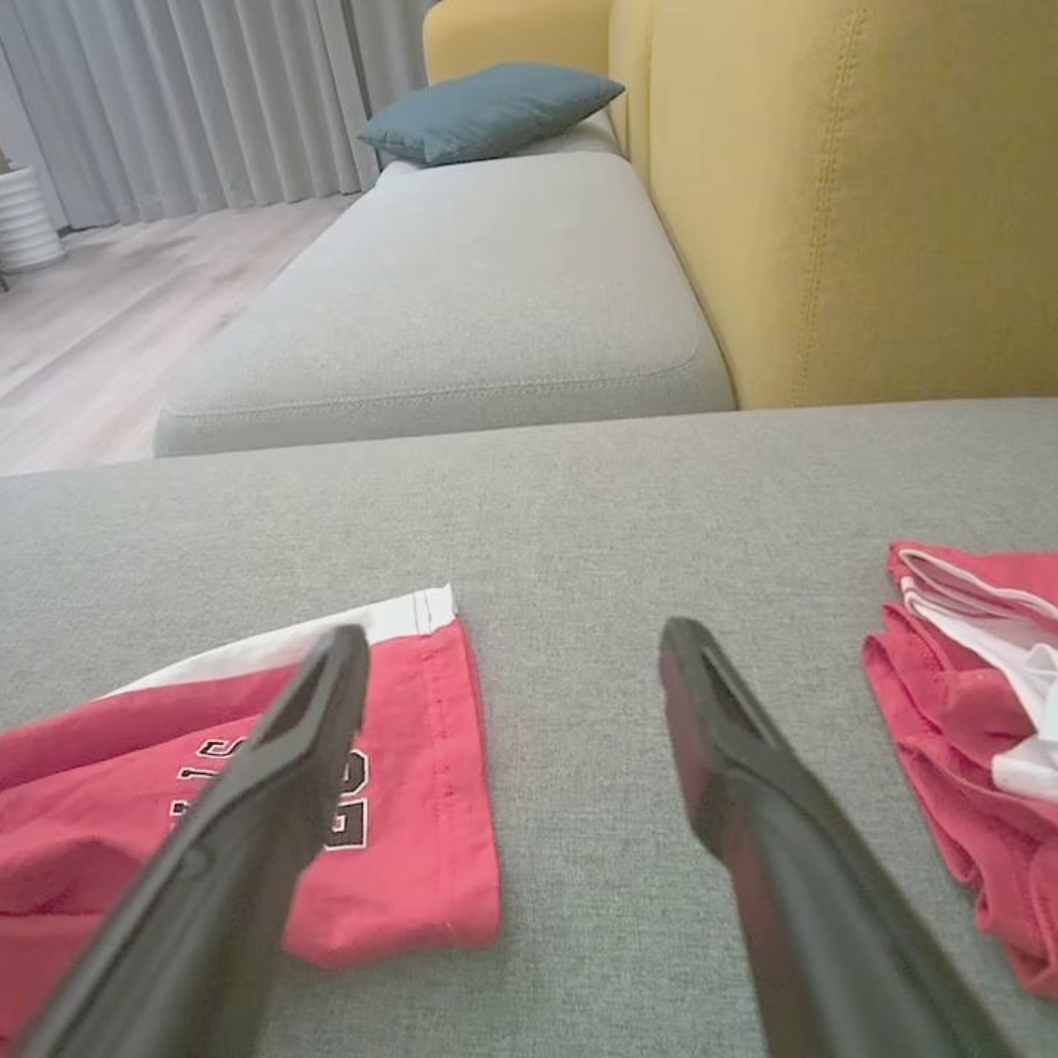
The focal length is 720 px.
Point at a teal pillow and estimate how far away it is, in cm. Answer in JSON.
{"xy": [479, 115], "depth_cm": 150.2}
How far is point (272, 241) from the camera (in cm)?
284.7
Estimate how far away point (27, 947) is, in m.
0.189
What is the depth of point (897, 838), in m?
0.219
